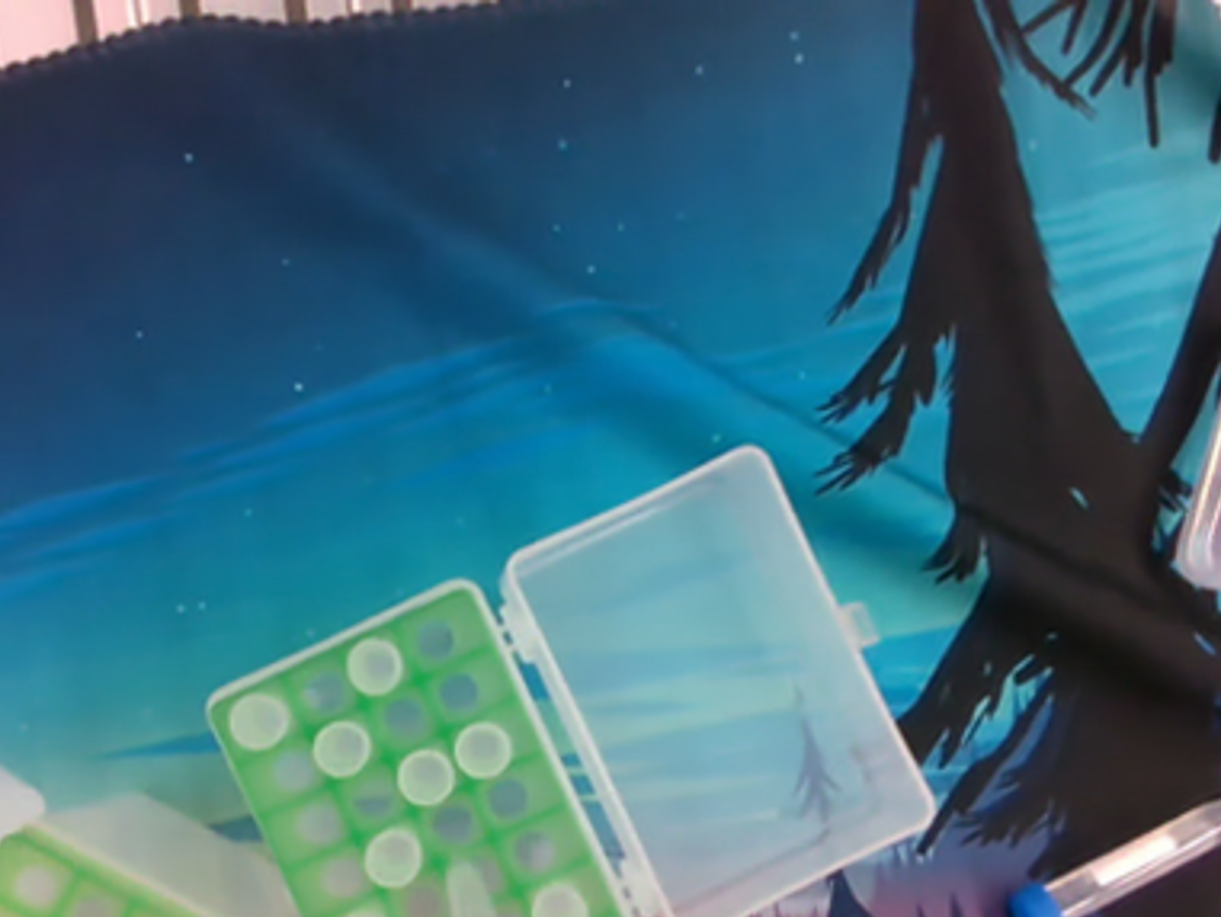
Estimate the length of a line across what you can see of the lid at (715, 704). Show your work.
True size ≈ 15.9 cm
Edge pixels: (619, 506), (804, 887)
Apparent size = √((804 - 619)² + (887 - 506)²) = 424 px
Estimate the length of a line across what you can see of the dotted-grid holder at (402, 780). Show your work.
True size ≈ 8.6 cm
Edge pixels: (288, 891), (559, 766)
Apparent size = √((559 - 288)² + (891 - 766)²) = 298 px
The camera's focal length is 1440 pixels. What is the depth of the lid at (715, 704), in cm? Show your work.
Depth = focal length · true size / apparent size = 1440 · 15.9 / 424 = 54.0 cm
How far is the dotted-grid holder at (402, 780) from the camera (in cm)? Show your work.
Depth = focal length · true size / apparent size = 1440 · 8.6 / 298 = 41.6 cm
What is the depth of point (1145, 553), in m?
0.55
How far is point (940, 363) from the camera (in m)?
0.55
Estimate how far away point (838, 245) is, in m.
0.55
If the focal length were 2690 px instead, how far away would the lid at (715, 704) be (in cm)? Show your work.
Depth = focal length · true size / apparent size = 2690 · 15.9 / 424 = 100.9 cm
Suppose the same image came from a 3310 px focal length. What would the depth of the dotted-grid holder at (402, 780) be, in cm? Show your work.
Depth = focal length · true size / apparent size = 3310 · 8.6 / 298 = 95.5 cm
